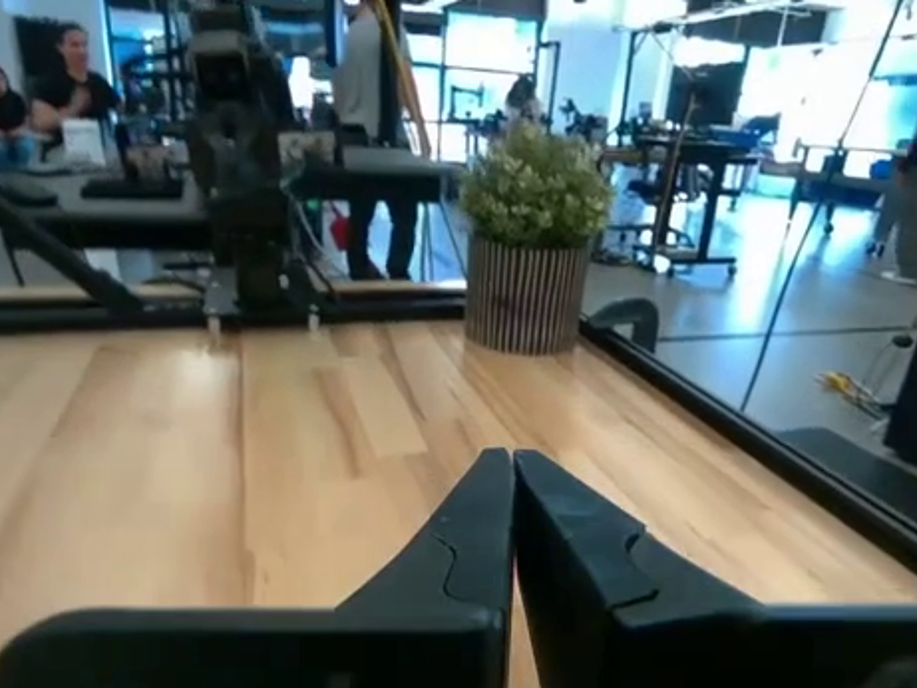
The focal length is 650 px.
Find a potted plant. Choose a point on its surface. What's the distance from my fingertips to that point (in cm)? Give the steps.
Where the fingertips would meet: at (520, 471), depth ≈ 10.9 cm
Potted plant: at (534, 185), depth ≈ 63.4 cm
Ahead = object depth − fingertip depth = 63.4 − 10.9 = 52.5 cm
Right of the fingertips ≈ 6.5 cm
Down from the fingertips ≈ -19.2 cm
Total distance = √(ahead² + right² + down²) = √(52.5² + 6.5² + (-19.2)²) = 56.3 cm
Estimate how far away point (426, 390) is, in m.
0.59
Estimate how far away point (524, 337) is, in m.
0.70
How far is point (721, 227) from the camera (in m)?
5.08
